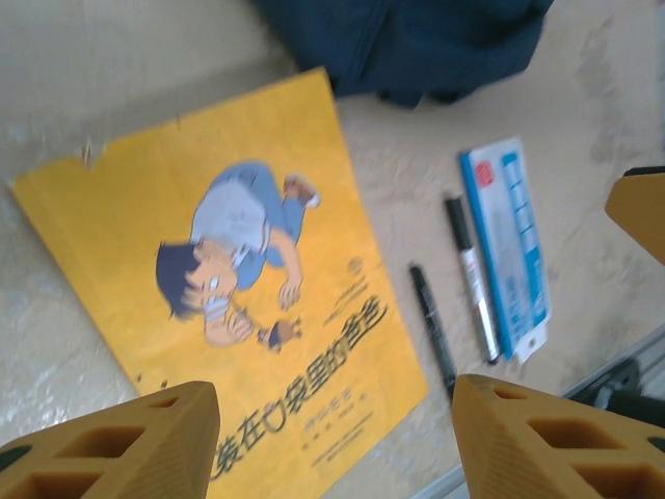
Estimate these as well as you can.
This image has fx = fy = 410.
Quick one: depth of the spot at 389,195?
266mm

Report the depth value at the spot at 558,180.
395mm

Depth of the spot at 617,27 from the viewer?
470mm

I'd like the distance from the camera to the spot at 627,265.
496mm

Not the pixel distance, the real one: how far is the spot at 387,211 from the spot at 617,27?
431mm

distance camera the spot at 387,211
265mm

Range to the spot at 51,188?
154mm

